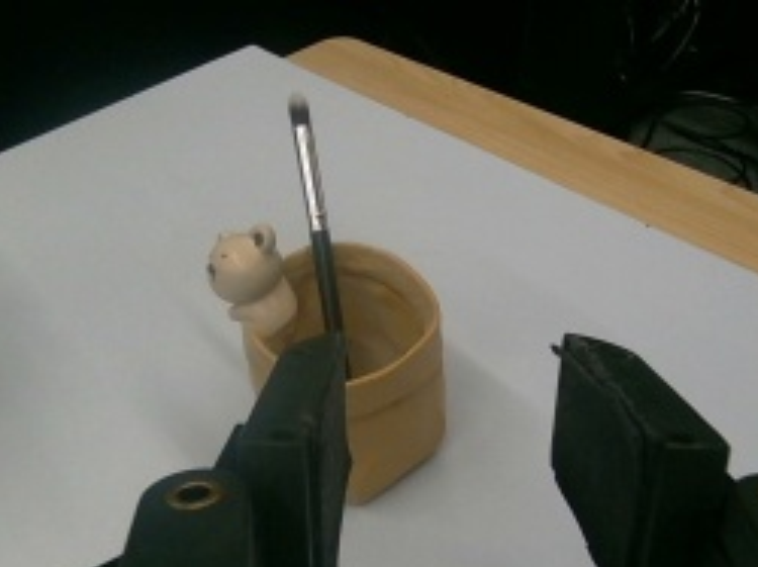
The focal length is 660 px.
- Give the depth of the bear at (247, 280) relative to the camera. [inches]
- 8.9 in.
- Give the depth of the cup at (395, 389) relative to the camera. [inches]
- 8.8 in.
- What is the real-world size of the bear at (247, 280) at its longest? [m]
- 0.038 m.
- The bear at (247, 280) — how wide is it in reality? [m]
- 0.023 m.
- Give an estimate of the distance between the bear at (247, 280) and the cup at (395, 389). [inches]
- 2.5 in.
